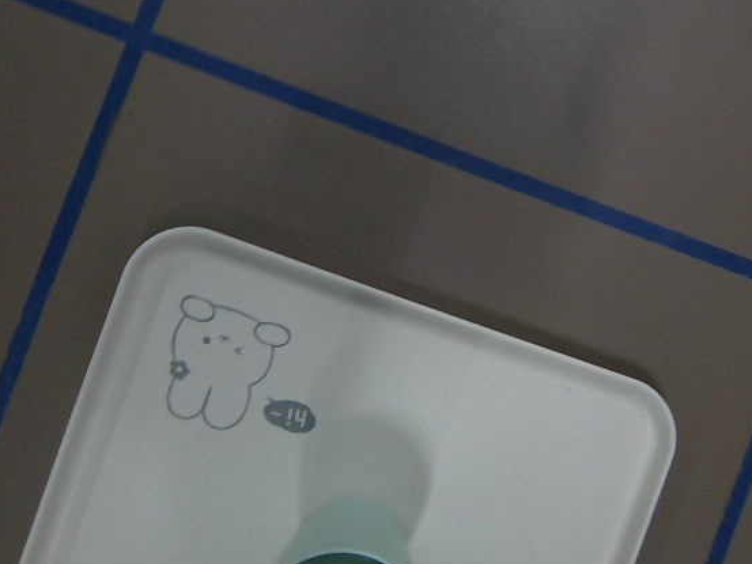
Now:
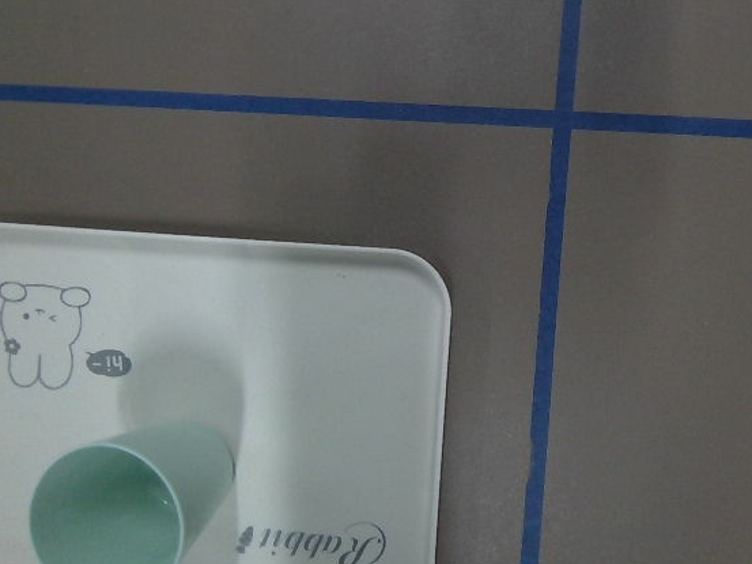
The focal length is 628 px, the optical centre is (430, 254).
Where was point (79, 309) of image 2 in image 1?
[273, 348]
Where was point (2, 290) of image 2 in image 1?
[185, 303]
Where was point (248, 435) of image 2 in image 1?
[422, 526]
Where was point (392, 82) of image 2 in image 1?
[668, 207]
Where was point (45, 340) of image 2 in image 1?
[222, 373]
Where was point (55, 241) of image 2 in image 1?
[266, 268]
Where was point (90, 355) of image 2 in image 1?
[271, 402]
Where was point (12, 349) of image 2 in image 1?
[179, 373]
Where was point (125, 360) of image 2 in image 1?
[310, 418]
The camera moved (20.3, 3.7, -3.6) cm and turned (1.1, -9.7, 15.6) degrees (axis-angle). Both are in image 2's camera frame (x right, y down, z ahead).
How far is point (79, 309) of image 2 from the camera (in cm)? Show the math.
Same point in image 1: (273, 348)
Lens distortion: small
With the camera's turn undone = (273, 348) rotated by (-1.1, 9.7, -15.6) degrees = (412, 382)
Shift in x = 412 - 79 = 333 px
Pixels from centre = 412 - 430 = -18 px
Depth = (focal length * move right - pixels from centre * move ahead) / shift = (628 * 20.3 - (-18) * (-3.6)) / 333 = (12748.4 - 64.8) / 333 = 12683.6 / 333 = 38.1 cm
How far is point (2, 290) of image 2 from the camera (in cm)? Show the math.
Same point in image 1: (185, 303)
Lens distortion: small
With the camera's turn undone = (185, 303) rotated by (-1.1, 9.7, -15.6) degrees = (322, 360)
Shift in x = 322 - 2 = 320 px
Pixels from centre = 322 - 430 = -108 px
Depth = (focal length * move right - pixels from centre * move ahead) / shift = (628 * 20.3 - (-108) * (-3.6)) / 320 = (12748.4 - 388.8) / 320 = 12359.6 / 320 = 38.6 cm
